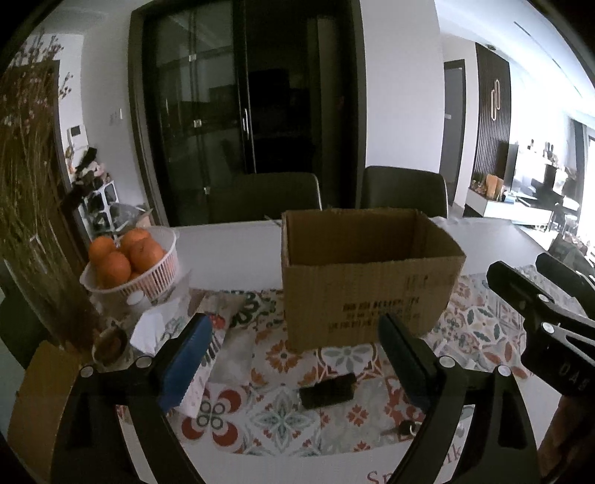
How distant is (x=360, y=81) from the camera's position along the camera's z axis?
1.033m

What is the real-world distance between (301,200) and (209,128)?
3.520 ft

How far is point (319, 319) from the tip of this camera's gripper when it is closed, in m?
0.148

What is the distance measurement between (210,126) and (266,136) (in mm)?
390

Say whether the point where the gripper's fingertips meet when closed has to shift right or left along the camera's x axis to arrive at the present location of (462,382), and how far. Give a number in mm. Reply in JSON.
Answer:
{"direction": "right", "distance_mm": 58}

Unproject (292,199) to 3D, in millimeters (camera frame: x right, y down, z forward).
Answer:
(-7, -167, 696)

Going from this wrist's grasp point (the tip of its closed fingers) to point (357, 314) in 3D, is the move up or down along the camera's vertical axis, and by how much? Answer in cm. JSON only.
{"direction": "down", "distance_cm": 4.1}

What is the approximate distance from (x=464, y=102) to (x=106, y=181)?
151.47 inches

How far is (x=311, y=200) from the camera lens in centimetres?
69.4

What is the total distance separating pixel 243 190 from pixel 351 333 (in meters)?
0.566

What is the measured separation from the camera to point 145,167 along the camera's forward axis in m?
1.289

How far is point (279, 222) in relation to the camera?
2.151ft

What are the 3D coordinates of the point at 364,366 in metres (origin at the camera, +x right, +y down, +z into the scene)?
(0.096, 0.158, 0.280)

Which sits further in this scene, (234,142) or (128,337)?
(234,142)

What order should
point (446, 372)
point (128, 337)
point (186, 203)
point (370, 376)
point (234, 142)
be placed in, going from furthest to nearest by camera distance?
point (186, 203) → point (234, 142) → point (128, 337) → point (370, 376) → point (446, 372)

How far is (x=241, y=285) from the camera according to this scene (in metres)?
0.436

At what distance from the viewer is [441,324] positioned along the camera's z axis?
32.0 cm

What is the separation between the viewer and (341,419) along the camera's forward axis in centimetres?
22.1

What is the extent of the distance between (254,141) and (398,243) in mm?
1332

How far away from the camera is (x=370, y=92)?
1.074 meters

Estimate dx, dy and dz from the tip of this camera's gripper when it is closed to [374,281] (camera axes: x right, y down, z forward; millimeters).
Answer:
(86, -4, 106)

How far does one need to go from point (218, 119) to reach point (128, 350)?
146.5cm

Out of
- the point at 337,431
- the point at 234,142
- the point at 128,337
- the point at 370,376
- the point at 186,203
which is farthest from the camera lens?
the point at 186,203

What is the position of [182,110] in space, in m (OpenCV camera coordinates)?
(-0.769, -0.974, 1.194)

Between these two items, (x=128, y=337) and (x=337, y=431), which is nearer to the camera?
(x=337, y=431)

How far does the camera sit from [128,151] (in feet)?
3.953

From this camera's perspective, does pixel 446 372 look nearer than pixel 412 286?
Yes
